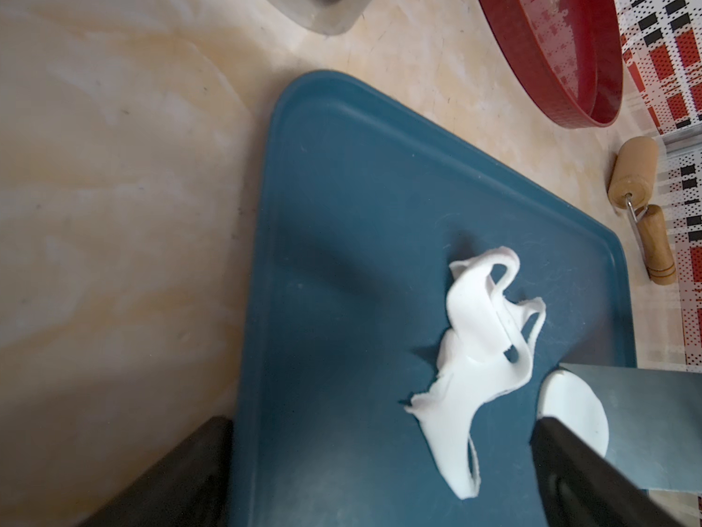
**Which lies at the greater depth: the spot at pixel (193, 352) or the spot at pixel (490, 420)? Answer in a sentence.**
My answer is the spot at pixel (490, 420).

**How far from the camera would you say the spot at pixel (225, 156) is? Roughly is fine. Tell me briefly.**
Estimated at 109 mm.

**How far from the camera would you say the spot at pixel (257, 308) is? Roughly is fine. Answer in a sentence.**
That's 105 mm.

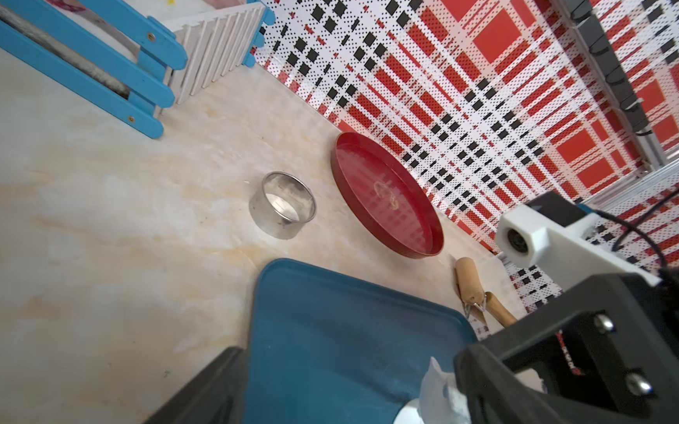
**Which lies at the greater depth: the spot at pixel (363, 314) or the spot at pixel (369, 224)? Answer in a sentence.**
My answer is the spot at pixel (369, 224).

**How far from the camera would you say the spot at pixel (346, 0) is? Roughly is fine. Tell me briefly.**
Estimated at 514 mm.

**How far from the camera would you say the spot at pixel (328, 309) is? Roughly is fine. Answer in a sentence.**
That's 279 mm.

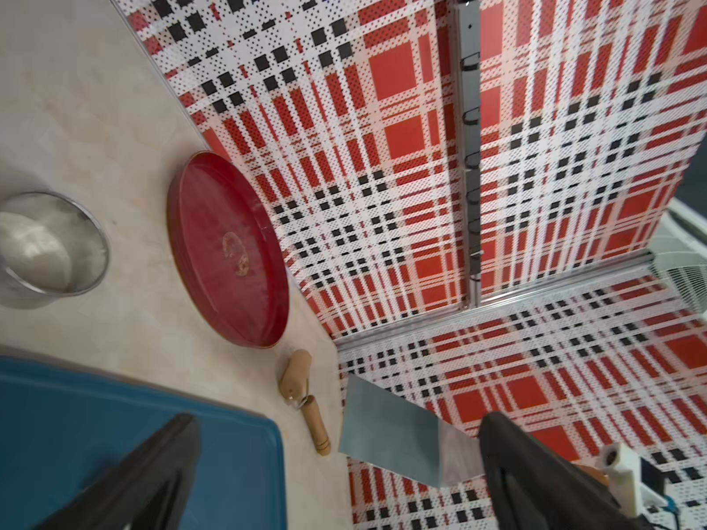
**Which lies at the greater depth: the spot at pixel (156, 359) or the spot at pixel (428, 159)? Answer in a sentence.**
My answer is the spot at pixel (428, 159).

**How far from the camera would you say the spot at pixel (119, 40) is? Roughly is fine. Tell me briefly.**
Estimated at 345 mm.

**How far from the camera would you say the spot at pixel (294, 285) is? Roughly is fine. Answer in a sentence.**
That's 724 mm.

